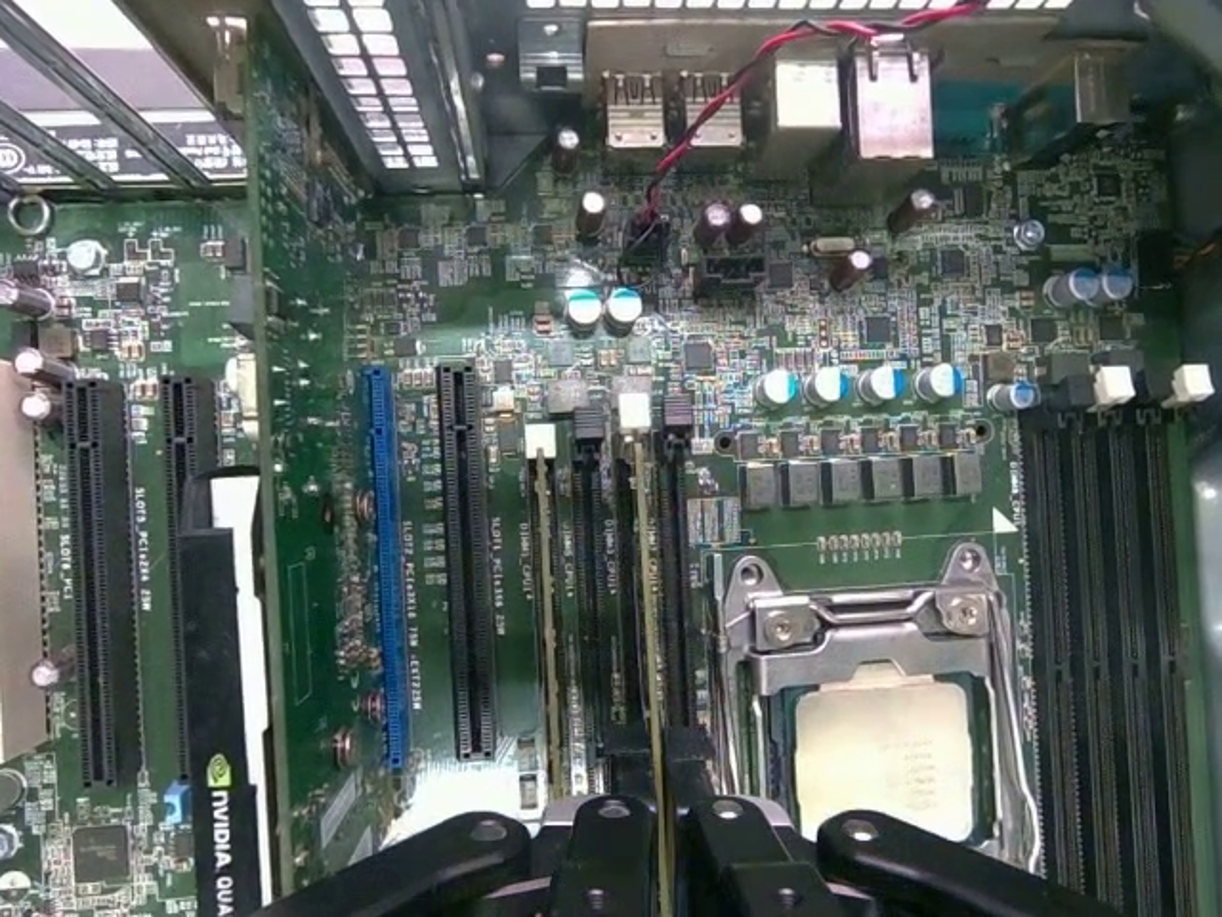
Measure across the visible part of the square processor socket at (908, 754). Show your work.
True span ~ 4.4 cm
Endpoints: (795, 753), (972, 756)
Span in the image = sqrt((972 - 795)**2 + (756 - 753)**2) = 177 px
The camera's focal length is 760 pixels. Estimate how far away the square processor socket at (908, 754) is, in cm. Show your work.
Distance = focal length * true span / span in the image = 760 * 4.4 / 177 = 18.9 cm
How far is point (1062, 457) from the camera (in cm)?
18.9
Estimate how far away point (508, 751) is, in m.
0.18
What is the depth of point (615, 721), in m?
0.18
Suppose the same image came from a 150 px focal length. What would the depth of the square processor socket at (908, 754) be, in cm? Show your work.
Distance = focal length * true span / span in the image = 150 * 4.4 / 177 = 3.7 cm
